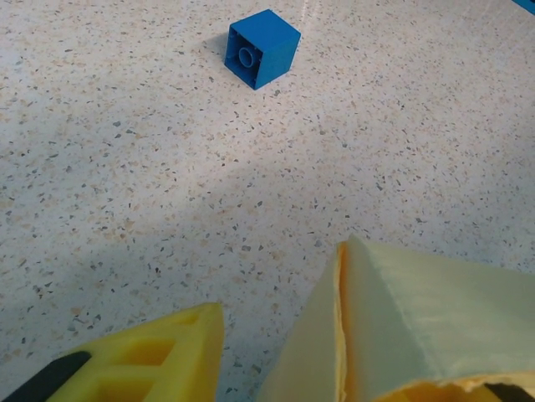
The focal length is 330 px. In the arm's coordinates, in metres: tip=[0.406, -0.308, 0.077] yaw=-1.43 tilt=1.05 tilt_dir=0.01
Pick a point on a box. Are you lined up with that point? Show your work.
Box: at (418, 318)
Going straight down, the gripper lands at: (240, 350)
Gap right in the picture ≈ 0.018 m
Gap up in the picture ≈ -0.007 m (measured in the arm's xy plane; from this camera angle, the point appears above the landing spot)
Picture right, in the arm's axes = (cos(yaw), sin(yaw)) = (cos(-1.43), sin(-1.43)) = (0.140, -0.990)
Picture up, in the arm's axes = (-sin(yaw), cos(yaw)) = (0.990, 0.140)
Move = gap right × picture right + gap up × picture up = 0.018 × (0.140, -0.990) + (-0.007) × (0.990, 0.140) = (-0.004, -0.019) m
Goal = tip + move = (0.406, -0.308) + (-0.004, -0.019) = (0.402, -0.327) m
Distance to move = √((-0.004)² + (-0.019)²) = 0.019 m
Lined up (within 0.02 m)? 0.019 < 0.02, so yes
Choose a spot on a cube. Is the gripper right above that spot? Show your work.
Cube: at (262, 48)
Going straight down, the gripper lands at: (240, 350)
Gap right in the picture ≈ -0.001 m
Gap up in the picture ≈ 0.169 m
Picture right, in the arm's axes = (cos(yaw), sin(yaw)) = (cos(-1.43), sin(-1.43)) = (0.140, -0.990)
Picture up, in the arm's axes = (-sin(yaw), cos(yaw)) = (0.990, 0.140)
Move = gap right × picture right + gap up × picture up = -0.001 × (0.140, -0.990) + 0.169 × (0.990, 0.140) = (0.167, 0.025) m
Goal = tip + move = (0.406, -0.308) + (0.167, 0.025) = (0.573, -0.283) m
Distance to move = √(0.167² + 0.025²) = 0.169 m
Lined up (within 0.02 m)? 0.169 ≥ 0.02, so no
